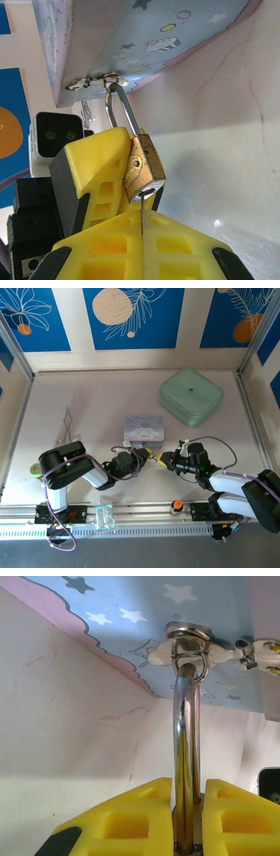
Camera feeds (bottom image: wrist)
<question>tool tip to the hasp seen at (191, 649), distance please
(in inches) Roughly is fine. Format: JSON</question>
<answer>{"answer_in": 2}</answer>
